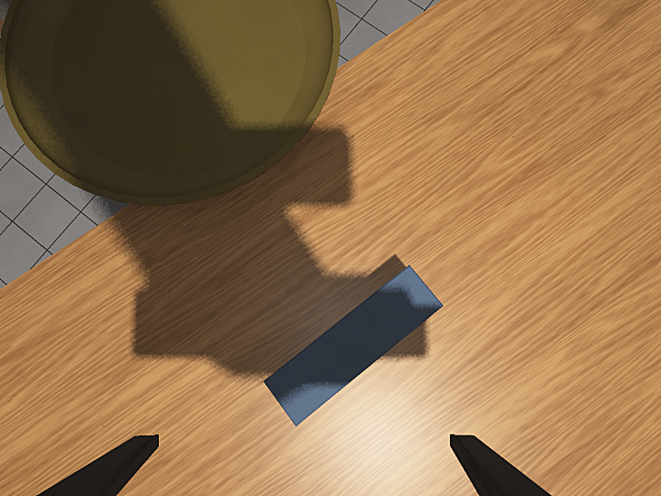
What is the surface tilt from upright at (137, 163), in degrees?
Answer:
90 deg.
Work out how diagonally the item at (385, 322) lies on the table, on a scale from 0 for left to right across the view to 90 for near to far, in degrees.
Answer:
38 deg.
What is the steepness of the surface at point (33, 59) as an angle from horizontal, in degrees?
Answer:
28 deg.
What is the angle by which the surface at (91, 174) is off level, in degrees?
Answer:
34 deg.
